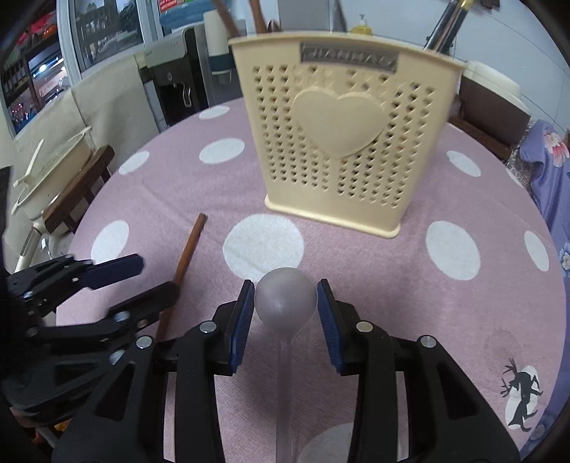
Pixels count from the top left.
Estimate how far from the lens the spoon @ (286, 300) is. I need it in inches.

4.6 inches

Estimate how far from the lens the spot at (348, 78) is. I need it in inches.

3.8 inches

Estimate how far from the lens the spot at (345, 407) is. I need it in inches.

4.1 inches

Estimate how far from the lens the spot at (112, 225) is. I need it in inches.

8.8 inches

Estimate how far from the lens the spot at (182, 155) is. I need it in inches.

12.0 inches

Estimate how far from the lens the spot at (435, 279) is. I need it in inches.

6.0 inches

